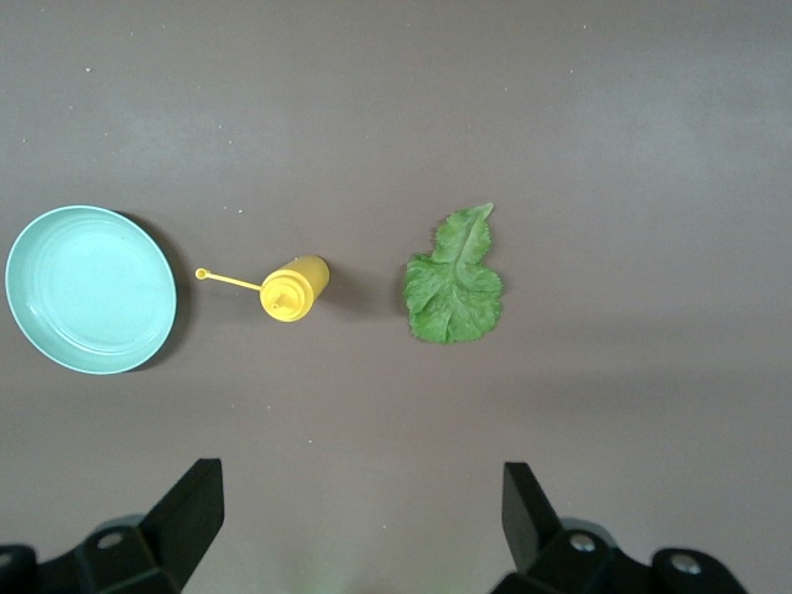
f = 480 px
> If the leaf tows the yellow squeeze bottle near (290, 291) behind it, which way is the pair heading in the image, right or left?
Right.
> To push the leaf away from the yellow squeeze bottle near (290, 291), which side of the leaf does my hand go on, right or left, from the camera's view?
Left.
